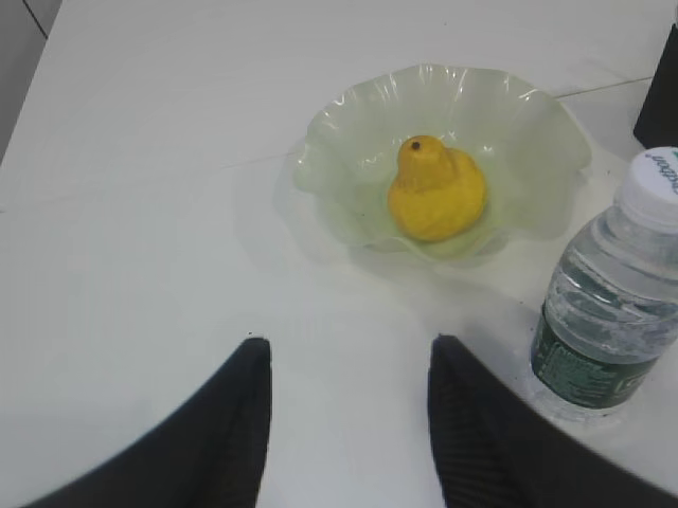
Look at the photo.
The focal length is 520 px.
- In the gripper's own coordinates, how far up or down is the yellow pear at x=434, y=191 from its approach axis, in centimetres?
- 3 centimetres down.
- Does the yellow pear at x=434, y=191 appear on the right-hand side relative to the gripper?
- Yes.
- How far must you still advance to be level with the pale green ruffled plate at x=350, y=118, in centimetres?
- 36 centimetres.
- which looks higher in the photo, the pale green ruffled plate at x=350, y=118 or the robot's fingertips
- The pale green ruffled plate at x=350, y=118.
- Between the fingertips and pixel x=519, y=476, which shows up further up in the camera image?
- The fingertips.
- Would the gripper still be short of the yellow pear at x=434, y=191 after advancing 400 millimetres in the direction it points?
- No.
